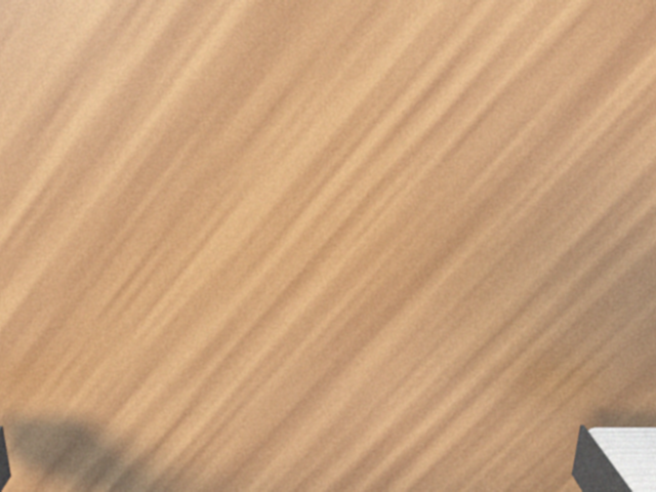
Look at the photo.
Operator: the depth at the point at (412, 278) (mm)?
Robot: 100 millimeters
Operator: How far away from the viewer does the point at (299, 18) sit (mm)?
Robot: 87 millimeters
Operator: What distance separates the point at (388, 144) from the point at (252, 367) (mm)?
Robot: 43 millimeters
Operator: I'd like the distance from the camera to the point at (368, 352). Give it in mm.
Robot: 104 millimeters
